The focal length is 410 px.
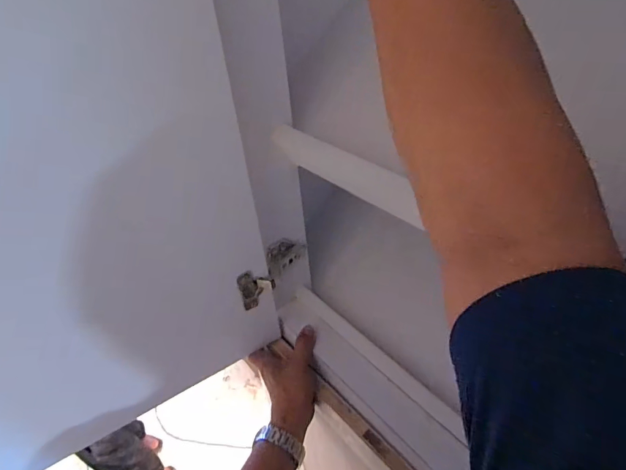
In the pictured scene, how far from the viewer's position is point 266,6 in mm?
411

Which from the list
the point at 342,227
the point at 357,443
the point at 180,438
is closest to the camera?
the point at 357,443

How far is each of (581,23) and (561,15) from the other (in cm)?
2.5

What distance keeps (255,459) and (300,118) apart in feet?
1.32

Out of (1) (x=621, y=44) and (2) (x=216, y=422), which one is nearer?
(1) (x=621, y=44)

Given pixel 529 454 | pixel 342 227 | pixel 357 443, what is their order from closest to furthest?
pixel 529 454, pixel 357 443, pixel 342 227

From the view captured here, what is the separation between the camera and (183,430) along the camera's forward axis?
2.51 meters

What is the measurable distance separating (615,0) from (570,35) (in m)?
0.04

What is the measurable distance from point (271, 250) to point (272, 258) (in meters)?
0.01

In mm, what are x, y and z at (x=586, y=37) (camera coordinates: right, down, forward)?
(282, -204, 426)

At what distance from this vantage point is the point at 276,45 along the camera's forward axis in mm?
436

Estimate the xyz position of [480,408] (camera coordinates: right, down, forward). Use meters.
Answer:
(0.081, 0.085, 0.200)

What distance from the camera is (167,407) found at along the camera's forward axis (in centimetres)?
257.1

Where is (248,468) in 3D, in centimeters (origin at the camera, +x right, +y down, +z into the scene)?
(-7.5, 26.8, 46.8)

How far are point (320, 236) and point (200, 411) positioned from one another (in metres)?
2.31

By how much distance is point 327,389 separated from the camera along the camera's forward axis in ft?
1.75

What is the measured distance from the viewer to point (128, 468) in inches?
78.53

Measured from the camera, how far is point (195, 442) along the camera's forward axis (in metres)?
2.48

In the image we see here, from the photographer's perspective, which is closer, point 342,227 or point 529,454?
point 529,454

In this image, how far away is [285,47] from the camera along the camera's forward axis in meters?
0.44

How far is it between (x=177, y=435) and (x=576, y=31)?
272.6 centimetres

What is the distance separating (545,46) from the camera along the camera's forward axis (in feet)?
1.51

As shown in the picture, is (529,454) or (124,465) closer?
(529,454)
